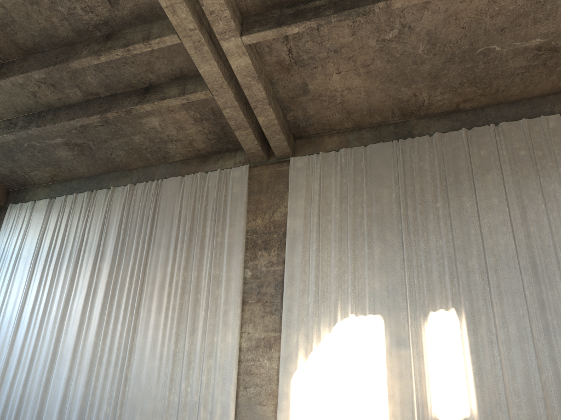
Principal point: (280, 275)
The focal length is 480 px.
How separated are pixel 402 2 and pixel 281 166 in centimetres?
478

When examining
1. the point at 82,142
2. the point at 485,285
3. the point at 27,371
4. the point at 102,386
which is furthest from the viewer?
the point at 82,142

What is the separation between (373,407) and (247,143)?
678 centimetres

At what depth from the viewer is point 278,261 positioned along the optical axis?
10957 millimetres

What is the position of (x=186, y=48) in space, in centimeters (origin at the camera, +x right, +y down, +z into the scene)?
(-180, -435, 922)

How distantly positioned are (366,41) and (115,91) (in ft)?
18.6

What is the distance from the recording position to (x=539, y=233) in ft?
30.4

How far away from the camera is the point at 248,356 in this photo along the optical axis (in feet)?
33.5

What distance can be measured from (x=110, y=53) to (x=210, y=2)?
7.82 ft

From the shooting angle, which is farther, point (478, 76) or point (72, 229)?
point (72, 229)

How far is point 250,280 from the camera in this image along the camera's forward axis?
11.0m

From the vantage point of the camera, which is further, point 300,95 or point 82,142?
point 82,142

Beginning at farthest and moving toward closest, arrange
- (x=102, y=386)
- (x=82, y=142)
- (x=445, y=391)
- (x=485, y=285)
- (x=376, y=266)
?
(x=82, y=142), (x=102, y=386), (x=376, y=266), (x=485, y=285), (x=445, y=391)

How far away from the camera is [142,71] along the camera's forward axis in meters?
10.5

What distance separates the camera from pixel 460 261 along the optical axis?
948 cm

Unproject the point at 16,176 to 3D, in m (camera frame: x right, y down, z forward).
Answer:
(-7.80, -2.92, 14.21)

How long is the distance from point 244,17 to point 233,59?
0.77m

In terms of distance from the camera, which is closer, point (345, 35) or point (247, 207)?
point (345, 35)

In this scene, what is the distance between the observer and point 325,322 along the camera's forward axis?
9838 mm

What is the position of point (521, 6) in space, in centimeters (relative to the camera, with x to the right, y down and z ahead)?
(438, -490, 876)

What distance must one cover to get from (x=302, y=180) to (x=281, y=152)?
102cm

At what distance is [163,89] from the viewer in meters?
10.6

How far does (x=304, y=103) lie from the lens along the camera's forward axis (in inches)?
438
